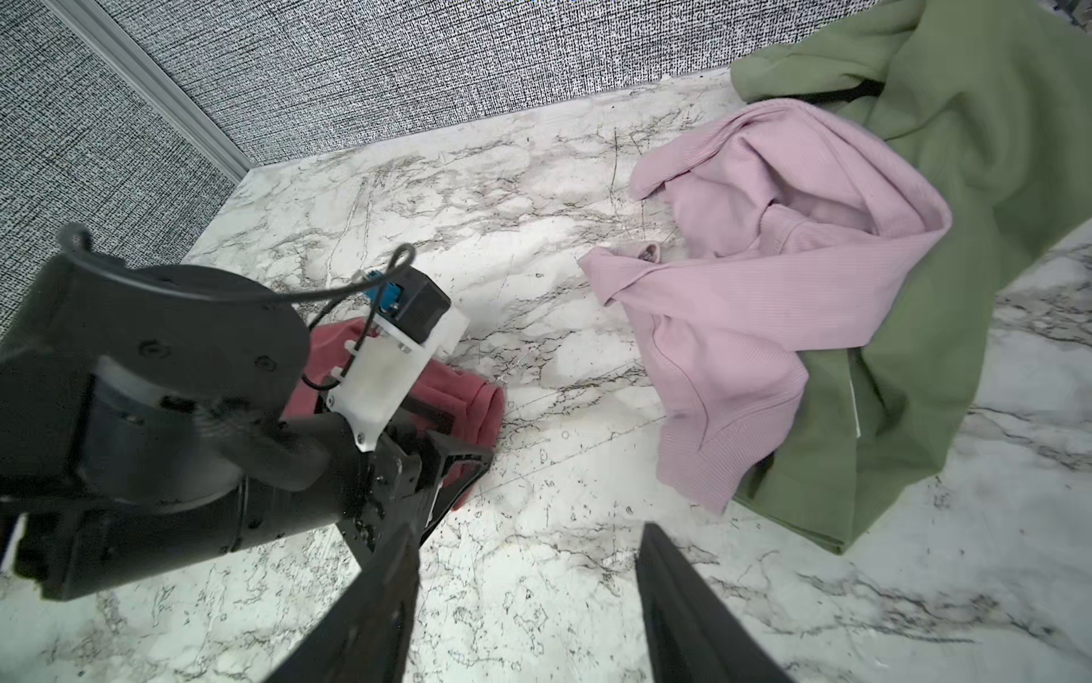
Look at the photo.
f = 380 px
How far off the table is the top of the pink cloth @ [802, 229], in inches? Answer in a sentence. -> Its top is 4.7 in up.
